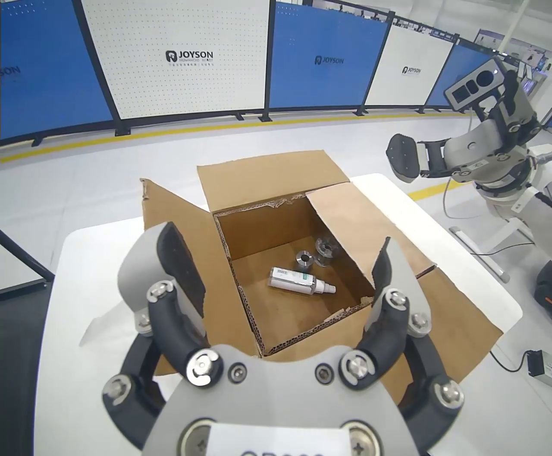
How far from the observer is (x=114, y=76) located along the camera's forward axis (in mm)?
1607

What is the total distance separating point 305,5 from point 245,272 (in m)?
2.570

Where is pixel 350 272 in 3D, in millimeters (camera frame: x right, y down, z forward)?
(143, 91, 429)

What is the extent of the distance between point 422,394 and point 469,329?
0.293 m

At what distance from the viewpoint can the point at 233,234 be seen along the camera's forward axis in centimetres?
40.7

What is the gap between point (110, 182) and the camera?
4.794 ft

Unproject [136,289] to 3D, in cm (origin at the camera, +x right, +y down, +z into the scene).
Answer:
(-5.7, 2.4, 7.9)

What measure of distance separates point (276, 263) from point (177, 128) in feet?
7.282

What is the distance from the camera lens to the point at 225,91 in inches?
80.86

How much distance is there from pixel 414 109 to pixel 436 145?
401.0 cm

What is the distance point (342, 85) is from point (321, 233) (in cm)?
276.1

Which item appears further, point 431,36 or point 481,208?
point 431,36

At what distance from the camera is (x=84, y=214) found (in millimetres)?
1244

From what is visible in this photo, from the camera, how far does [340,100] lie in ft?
8.677

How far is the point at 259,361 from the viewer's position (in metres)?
0.061

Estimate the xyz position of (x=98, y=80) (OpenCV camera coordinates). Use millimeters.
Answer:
(-1528, -1224, 1574)

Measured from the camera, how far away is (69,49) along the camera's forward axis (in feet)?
4.447

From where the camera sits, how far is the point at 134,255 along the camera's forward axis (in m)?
0.082

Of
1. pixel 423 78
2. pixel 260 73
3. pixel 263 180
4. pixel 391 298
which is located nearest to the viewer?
pixel 391 298

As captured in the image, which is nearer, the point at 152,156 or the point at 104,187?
the point at 104,187

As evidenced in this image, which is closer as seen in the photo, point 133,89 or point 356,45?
point 133,89

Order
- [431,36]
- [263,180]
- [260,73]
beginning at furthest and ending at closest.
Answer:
1. [431,36]
2. [260,73]
3. [263,180]

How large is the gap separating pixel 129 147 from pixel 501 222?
11.128 ft
